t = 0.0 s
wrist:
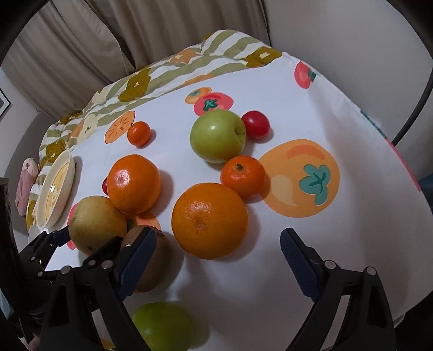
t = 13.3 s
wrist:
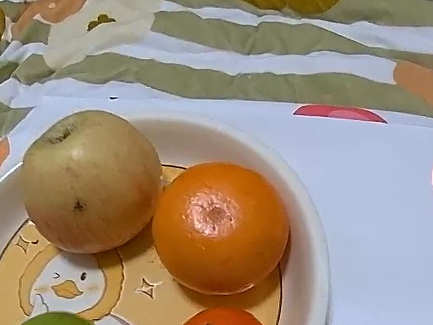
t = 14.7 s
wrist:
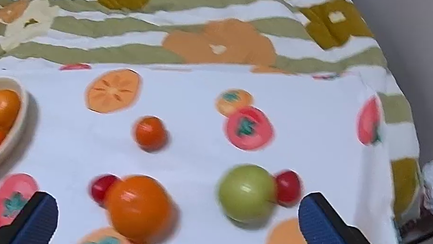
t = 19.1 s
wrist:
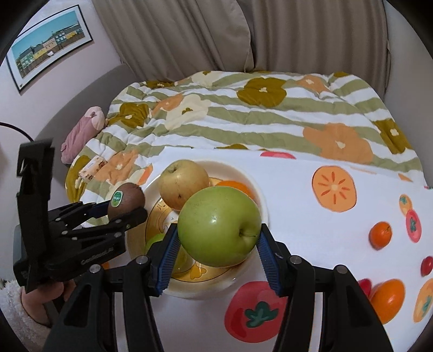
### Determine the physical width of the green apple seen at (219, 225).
approximately 5.2 centimetres

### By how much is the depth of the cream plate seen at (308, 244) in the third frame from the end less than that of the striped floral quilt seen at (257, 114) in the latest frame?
47.6 centimetres

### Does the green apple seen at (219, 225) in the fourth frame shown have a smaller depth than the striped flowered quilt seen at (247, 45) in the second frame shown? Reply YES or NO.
YES

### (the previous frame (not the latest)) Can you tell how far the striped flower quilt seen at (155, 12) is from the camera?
approximately 84.5 centimetres

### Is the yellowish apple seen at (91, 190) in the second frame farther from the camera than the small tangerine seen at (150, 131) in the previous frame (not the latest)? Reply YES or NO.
NO

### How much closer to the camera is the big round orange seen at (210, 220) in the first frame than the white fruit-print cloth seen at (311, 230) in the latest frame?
8.1 centimetres

